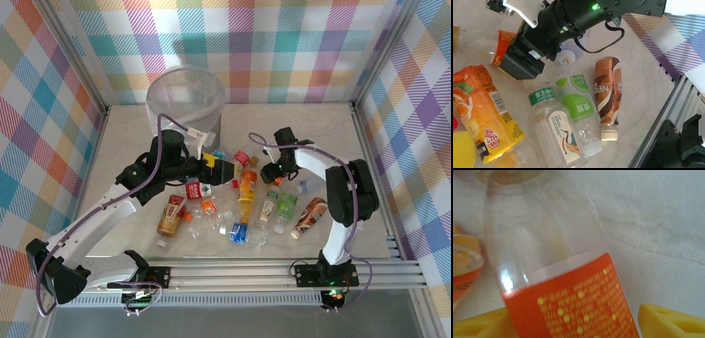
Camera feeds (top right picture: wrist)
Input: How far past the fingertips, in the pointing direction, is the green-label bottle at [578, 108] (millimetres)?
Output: 244 mm.
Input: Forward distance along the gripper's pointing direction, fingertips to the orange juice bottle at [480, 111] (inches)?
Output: 6.7 in.
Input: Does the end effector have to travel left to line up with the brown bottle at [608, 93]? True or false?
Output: False.
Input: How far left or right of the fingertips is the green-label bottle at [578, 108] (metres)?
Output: 0.019 m to the left.
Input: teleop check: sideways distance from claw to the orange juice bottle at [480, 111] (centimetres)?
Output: 14.1 cm to the left.
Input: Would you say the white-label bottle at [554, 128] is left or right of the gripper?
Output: Left.
